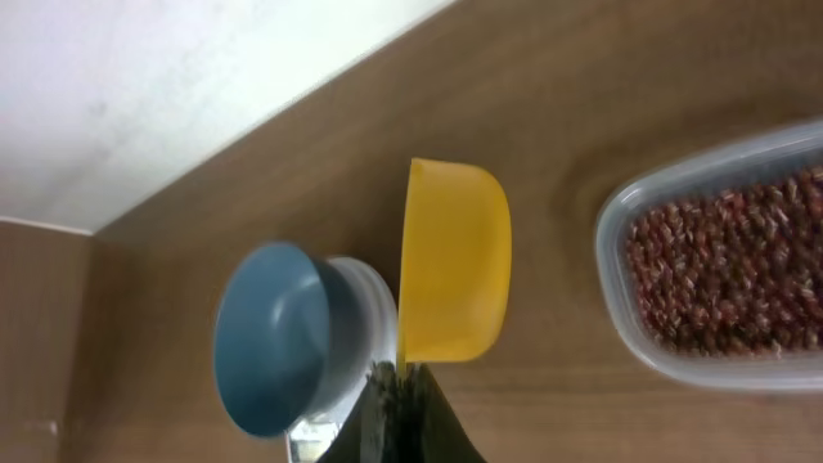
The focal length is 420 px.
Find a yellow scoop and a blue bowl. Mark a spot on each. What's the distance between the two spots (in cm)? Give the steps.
Yellow scoop: pixel (455, 268), depth ≈ 9.5 cm
Blue bowl: pixel (289, 327), depth ≈ 43.8 cm
Offset across the image ≈ 16.4 cm
Depth offset = 43.8 - 9.5 = 34.3 cm
Distance = √(offset across the image² + depth offset²) = √(16.4² + 34.3²) = 38.0 cm
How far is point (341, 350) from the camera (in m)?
0.326
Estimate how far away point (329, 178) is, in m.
0.520
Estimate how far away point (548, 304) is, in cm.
33.0
